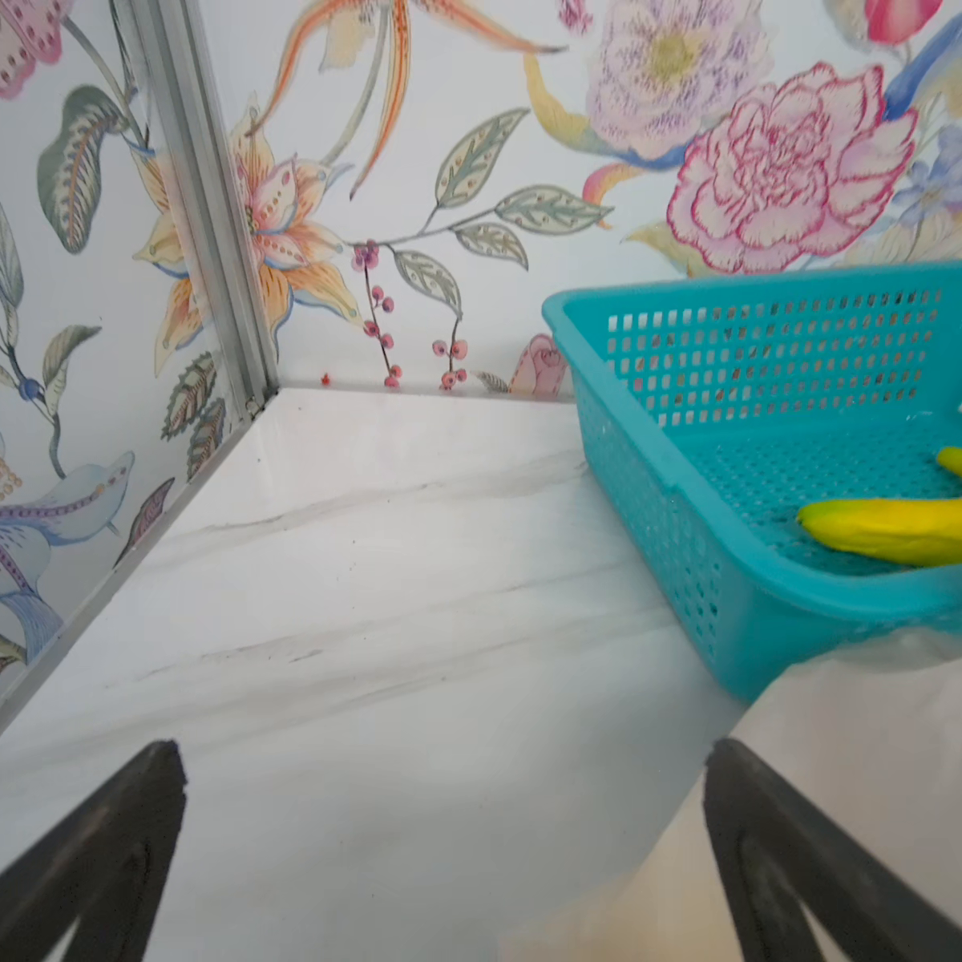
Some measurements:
How far to the side of the end effector does the basket near (765, 395) lie? Answer: Just about 24.1 cm to the right.
lateral delta fingertips to the banana near (909, 532) Answer: Maybe 24.7 cm to the right.
how far is the banana near (909, 532) in front of gripper along the direction its pointing Answer: That'd be 17.4 cm.
how far in front of the tool tip is the basket near (765, 395), along the approach Answer: Something like 31.2 cm.
